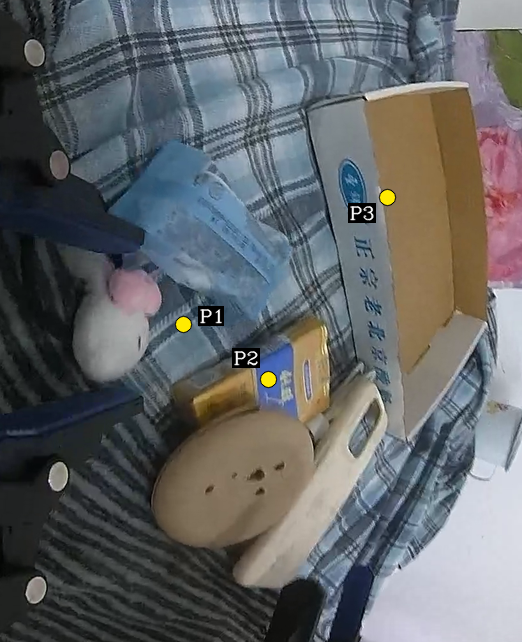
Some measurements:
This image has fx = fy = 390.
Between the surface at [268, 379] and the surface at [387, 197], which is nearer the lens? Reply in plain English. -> Looks like the surface at [268, 379].
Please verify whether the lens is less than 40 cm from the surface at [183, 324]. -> yes
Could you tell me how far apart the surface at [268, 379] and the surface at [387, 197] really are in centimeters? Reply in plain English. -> About 16.1 cm apart.
